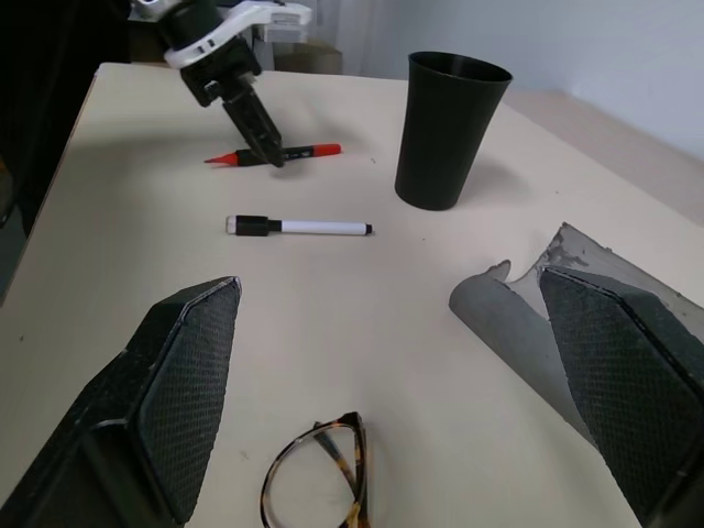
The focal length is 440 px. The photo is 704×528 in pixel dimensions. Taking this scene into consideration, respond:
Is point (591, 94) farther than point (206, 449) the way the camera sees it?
Yes

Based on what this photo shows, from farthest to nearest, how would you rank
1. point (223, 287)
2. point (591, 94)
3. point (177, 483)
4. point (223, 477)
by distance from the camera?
point (591, 94), point (223, 477), point (223, 287), point (177, 483)

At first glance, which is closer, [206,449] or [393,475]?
[206,449]

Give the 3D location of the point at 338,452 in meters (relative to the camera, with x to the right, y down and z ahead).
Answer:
(-0.004, 0.087, 0.200)

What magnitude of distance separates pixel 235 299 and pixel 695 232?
499mm

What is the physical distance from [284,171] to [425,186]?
0.13 m

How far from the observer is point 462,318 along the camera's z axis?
0.899ft

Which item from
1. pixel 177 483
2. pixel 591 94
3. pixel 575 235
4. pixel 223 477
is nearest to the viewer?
pixel 177 483

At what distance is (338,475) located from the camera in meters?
0.19

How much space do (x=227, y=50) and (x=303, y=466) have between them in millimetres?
296

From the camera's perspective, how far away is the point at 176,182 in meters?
0.37

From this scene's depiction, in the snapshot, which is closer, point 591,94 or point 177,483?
point 177,483

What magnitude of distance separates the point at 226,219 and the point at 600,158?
1.600ft

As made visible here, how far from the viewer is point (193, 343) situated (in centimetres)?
7.3

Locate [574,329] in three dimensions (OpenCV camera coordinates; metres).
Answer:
(0.046, 0.013, 0.087)

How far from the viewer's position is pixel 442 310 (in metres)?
0.28

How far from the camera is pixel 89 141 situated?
40.4cm

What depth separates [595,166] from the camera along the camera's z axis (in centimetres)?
53.1

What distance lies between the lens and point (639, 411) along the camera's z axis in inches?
2.68

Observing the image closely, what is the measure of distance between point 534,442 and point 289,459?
12.2 centimetres

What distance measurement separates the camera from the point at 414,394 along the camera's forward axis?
231mm

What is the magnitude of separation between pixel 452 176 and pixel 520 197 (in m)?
0.10

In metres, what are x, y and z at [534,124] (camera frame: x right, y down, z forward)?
(0.277, -0.206, 0.635)
